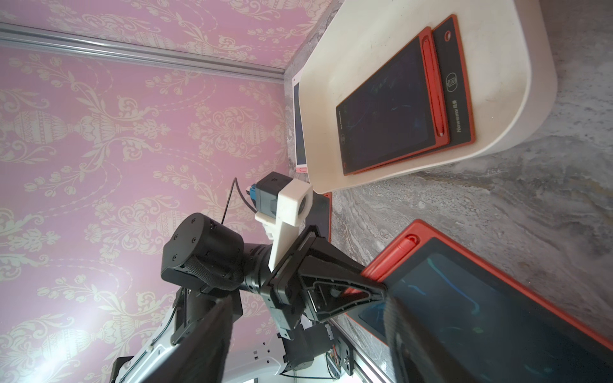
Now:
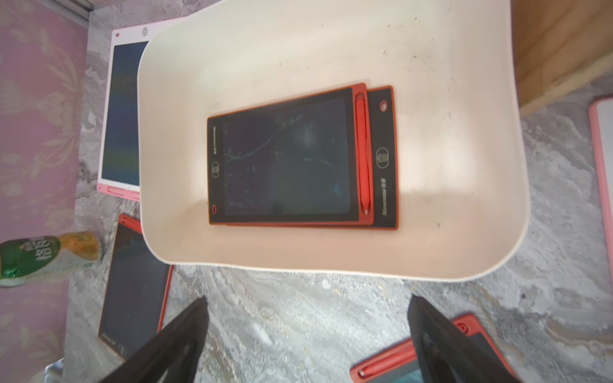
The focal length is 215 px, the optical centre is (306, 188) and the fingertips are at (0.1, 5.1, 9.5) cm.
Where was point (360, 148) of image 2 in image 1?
[430, 82]
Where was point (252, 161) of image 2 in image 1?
[361, 125]
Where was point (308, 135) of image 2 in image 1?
[392, 90]
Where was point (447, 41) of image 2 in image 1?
out of view
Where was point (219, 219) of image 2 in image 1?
[348, 171]
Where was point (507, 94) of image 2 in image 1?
out of view
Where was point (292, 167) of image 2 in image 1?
[385, 119]
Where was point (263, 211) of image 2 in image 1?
[372, 157]
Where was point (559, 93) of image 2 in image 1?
out of view
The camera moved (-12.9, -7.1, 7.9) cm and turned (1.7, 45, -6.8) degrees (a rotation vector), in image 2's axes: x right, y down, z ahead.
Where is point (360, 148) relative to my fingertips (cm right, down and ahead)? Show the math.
Match in image 1: (430, 82)
Lens distortion: small
With the camera's turn undone = (430, 82) rotated by (-1.7, -45, 6.8) degrees = (258, 106)
Shift in x = 258 - 360 = -102 px
Pixels from centre = 258 - 306 = -48 px
Depth = (focal length × move right - pixels from centre × move ahead) / shift = (215 × (-12.9) - (-48) × 7.9) / (-102) = (-2773.5 - (-379.2)) / (-102) = -2394.3 / (-102) = 23.5 cm
Right of the camera ≈ 5.9 cm
Down from the camera ≈ -4.0 cm
From the fingertips = (right, down, depth) - fingertips = (5.9, -4.0, 23.5) - (0.1, 5.1, 9.5) = (5.8, -9.1, 14.0) cm
Would closing now pinch that exact spot? no
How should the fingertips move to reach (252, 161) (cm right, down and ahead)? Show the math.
Match in image 1: (361, 125)
Lens distortion: small
With the camera's turn undone = (361, 125) rotated by (-1.7, -45, 6.8) degrees = (188, 122)
Shift in x = 188 - 252 = -64 px
Pixels from centre = 188 - 306 = -118 px
Depth = (focal length × move right - pixels from centre × move ahead) / shift = (215 × (-12.9) - (-118) × 7.9) / (-64) = (-2773.5 - (-932.2)) / (-64) = -1841.3 / (-64) = 28.8 cm
Right of the camera ≈ -7.3 cm
Down from the camera ≈ -3.3 cm
From the fingertips = (right, down, depth) - fingertips = (-7.3, -3.3, 28.8) - (0.1, 5.1, 9.5) = (-7.4, -8.4, 19.3) cm
Would closing now pinch that exact spot? no
